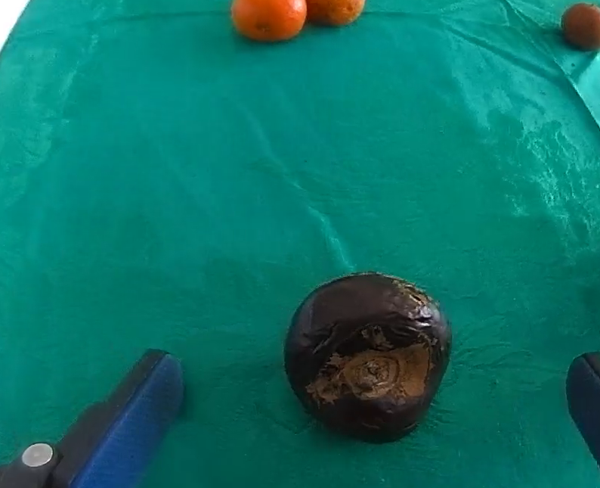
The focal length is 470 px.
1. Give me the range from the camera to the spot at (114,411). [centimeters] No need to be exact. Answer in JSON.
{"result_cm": 9}
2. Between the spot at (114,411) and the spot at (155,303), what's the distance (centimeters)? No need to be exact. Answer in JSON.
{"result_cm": 5}
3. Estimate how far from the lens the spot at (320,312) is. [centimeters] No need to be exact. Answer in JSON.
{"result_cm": 10}
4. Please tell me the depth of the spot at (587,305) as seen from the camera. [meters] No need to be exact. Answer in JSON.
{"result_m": 0.13}
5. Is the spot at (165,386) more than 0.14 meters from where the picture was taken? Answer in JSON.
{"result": false}
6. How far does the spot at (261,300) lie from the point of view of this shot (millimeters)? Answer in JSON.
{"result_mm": 135}
